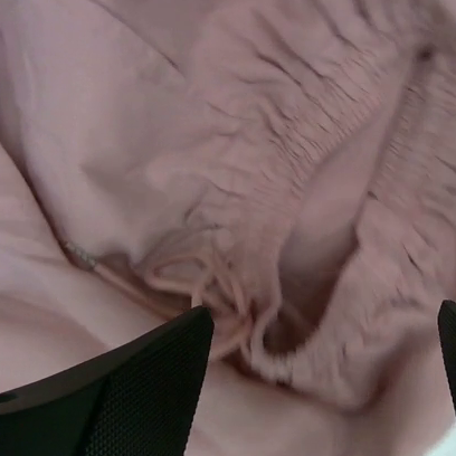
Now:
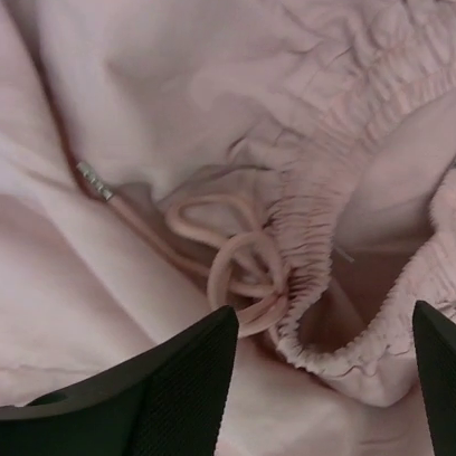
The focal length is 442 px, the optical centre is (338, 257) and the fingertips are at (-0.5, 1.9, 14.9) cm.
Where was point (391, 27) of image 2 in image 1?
[292, 102]
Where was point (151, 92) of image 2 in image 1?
[117, 182]
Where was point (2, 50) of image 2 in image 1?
out of view
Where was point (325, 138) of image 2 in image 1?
[261, 194]
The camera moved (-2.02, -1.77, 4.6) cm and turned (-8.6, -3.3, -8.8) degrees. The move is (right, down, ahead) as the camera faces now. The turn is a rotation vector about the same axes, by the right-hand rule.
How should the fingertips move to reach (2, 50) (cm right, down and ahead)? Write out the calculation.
Match in image 1: out of view, so can't triangulate
Depth by eye ~ 16.8 cm
Right of the camera ~ -13.0 cm
Down from the camera ~ -8.0 cm
From the fingertips = (right, down, depth) - fingertips = (-13.0, -8.0, 16.8) - (-0.5, 1.9, 14.9) = (-12.5, -9.9, 1.9) cm
Between the fingers? no
